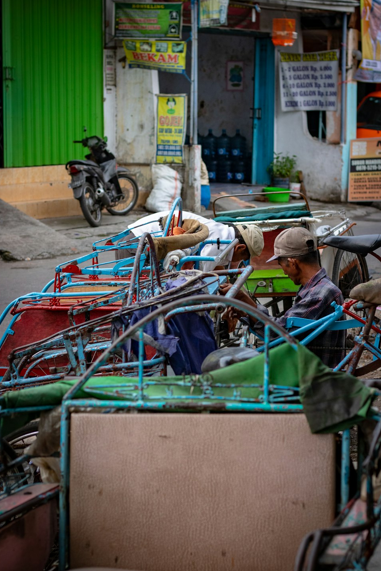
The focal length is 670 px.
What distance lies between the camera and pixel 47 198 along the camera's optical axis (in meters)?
11.8

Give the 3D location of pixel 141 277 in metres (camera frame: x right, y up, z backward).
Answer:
(-0.31, 0.05, -4.26)

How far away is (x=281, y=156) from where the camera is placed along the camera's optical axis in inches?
577

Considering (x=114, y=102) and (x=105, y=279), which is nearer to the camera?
(x=105, y=279)

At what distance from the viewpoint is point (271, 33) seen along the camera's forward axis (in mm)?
13985

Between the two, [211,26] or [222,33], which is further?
[222,33]

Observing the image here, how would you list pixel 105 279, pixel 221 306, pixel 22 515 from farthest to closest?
pixel 105 279 → pixel 221 306 → pixel 22 515

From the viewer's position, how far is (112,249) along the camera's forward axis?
4491 millimetres

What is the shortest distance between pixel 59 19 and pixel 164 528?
1088 centimetres

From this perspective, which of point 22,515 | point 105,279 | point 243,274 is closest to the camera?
point 22,515

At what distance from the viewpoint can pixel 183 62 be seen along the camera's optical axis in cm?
1147

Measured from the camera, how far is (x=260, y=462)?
2111 millimetres

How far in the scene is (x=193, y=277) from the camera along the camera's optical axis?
125 inches

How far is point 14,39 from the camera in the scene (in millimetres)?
10845

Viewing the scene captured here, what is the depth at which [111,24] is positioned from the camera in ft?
39.3

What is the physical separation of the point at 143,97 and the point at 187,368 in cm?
1007

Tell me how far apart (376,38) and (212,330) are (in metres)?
12.6

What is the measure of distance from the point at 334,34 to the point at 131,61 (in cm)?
478

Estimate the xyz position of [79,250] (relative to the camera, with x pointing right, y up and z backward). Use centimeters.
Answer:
(-154, 49, -935)

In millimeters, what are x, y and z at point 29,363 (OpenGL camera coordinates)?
(-882, -428, -3683)

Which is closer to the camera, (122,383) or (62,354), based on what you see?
(122,383)

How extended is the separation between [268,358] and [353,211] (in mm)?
11609

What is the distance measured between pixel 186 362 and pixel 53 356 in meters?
0.84
